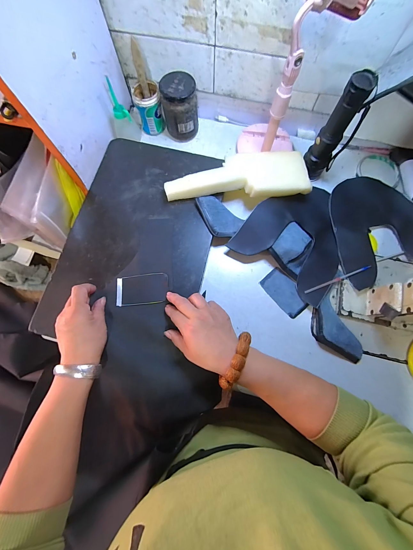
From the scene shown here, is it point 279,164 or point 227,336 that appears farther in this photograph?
point 279,164

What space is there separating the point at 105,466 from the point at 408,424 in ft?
1.602

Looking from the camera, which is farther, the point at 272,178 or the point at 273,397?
the point at 272,178

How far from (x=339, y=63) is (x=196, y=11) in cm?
24.5

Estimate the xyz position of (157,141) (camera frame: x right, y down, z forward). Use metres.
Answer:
(-0.107, -0.291, 0.510)

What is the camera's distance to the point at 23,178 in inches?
15.04

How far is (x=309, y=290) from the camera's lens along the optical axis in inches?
15.87

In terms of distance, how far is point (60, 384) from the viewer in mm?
304

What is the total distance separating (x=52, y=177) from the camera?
40.2 cm

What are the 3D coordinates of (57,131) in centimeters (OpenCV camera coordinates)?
(-22.6, -21.8, 35.4)

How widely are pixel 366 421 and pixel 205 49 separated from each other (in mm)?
617

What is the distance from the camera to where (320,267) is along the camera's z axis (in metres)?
0.411

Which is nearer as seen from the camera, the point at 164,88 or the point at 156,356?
the point at 156,356

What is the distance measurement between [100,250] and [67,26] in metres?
0.319

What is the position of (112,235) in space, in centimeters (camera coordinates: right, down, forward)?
(-17.0, -7.2, 42.4)

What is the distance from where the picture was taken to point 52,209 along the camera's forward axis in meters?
0.423

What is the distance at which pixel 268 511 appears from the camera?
189 mm

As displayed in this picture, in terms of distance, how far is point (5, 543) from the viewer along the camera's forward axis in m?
0.225

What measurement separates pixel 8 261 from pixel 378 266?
83.1 cm

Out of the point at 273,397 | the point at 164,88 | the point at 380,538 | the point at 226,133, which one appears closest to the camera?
the point at 380,538

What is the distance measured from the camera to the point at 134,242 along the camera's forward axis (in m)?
0.419

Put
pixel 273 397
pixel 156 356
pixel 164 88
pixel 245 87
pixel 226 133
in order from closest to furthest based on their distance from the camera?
pixel 273 397, pixel 156 356, pixel 164 88, pixel 245 87, pixel 226 133

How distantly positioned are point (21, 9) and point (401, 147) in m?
0.641
